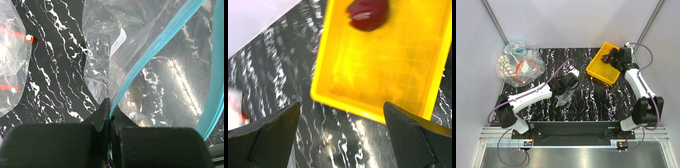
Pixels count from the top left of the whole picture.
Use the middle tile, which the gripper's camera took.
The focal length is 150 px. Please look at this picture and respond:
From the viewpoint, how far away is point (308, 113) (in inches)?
16.77

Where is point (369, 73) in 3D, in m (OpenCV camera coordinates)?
(0.069, -0.026, 0.343)

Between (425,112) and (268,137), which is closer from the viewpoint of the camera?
(268,137)

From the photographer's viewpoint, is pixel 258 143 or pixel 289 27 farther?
pixel 289 27

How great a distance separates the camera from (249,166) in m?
0.071

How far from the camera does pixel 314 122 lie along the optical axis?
0.416 meters

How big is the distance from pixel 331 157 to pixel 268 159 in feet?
1.102

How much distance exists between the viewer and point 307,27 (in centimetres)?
43.8

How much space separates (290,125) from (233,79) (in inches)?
25.18

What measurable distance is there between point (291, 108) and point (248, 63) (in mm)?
552

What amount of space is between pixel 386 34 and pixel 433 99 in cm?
17.3

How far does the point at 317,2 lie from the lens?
0.423m

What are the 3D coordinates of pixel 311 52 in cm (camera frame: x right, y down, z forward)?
(-8.2, -9.1, 42.7)

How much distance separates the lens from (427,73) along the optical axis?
0.288 m

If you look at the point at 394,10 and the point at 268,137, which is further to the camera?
the point at 394,10

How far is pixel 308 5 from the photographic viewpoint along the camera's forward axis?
43.8 cm

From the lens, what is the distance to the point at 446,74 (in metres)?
0.274

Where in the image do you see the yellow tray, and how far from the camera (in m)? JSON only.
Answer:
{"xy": [390, 69], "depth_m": 0.321}
